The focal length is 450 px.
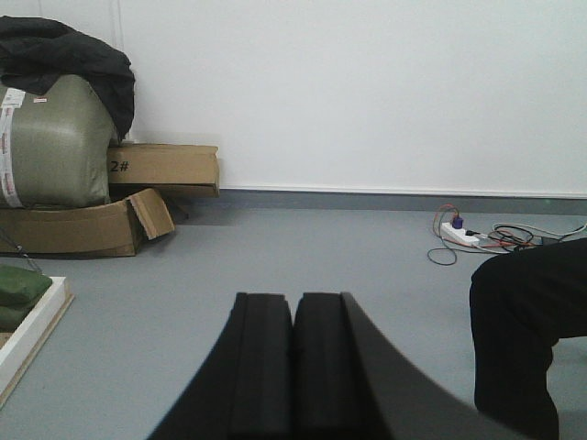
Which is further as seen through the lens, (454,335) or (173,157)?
(173,157)

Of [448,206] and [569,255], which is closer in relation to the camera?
[569,255]

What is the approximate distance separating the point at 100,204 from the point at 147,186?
0.933ft

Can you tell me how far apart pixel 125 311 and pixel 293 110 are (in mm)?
1263

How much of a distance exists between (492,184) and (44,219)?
222.5 centimetres

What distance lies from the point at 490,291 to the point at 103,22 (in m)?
2.031

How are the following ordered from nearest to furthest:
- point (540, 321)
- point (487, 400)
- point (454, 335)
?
point (540, 321)
point (487, 400)
point (454, 335)

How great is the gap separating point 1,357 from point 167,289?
603 millimetres

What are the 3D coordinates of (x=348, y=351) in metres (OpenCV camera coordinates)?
(0.012, 0.031, 0.096)

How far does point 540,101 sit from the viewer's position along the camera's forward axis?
235.1 centimetres

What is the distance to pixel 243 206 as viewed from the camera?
252.1 centimetres

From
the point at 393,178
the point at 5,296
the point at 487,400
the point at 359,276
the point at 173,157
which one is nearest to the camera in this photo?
the point at 487,400

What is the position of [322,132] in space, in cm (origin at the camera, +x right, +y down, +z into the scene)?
(15.2, -38.5, 237.8)

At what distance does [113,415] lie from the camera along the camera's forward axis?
3.974ft

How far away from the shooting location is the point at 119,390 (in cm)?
129.1

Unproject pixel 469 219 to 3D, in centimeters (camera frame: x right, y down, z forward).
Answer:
(96.8, 7.6, 251.6)

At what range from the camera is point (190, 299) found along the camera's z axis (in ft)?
5.610

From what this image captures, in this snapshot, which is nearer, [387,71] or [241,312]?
[241,312]

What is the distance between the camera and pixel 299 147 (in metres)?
2.407

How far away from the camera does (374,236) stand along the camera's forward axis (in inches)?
89.31

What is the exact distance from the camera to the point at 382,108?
7.670 ft

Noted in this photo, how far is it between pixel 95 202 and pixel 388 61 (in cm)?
149.9

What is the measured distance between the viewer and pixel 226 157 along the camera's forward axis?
241.7 cm
